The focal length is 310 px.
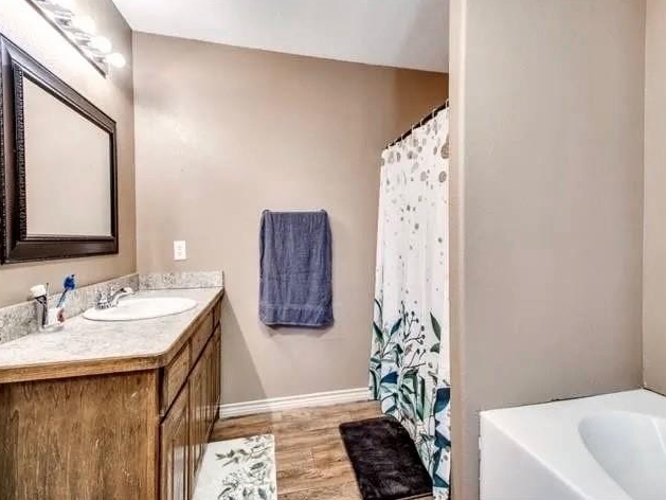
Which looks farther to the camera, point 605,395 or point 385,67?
point 385,67

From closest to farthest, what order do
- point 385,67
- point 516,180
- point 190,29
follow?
point 516,180, point 190,29, point 385,67

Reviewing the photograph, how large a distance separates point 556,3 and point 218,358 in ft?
7.60

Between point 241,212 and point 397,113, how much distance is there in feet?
4.42

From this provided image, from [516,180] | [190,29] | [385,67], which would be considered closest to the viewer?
[516,180]

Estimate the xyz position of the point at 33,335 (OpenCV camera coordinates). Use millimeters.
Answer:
(-1026, 292, 1050)

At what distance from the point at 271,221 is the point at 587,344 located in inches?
66.6

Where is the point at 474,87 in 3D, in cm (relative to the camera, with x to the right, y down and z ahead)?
(45, -52, 98)

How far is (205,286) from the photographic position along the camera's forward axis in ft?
6.53

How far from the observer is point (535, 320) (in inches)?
40.7

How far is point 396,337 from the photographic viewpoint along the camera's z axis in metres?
1.85

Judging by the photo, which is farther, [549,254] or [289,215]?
[289,215]

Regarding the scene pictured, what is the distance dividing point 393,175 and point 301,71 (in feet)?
3.26

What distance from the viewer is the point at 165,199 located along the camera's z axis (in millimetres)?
1957

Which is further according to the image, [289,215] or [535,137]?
[289,215]

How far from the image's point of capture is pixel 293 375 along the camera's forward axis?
2.15 meters

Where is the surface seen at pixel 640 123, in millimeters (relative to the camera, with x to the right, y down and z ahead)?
(1102, -454, 1097)

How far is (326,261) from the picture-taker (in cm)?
211

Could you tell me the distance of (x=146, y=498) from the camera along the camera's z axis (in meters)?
0.89

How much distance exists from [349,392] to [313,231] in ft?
3.94

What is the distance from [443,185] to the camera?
136 cm

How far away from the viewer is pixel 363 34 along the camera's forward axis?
75.0 inches

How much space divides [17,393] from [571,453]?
1485 millimetres
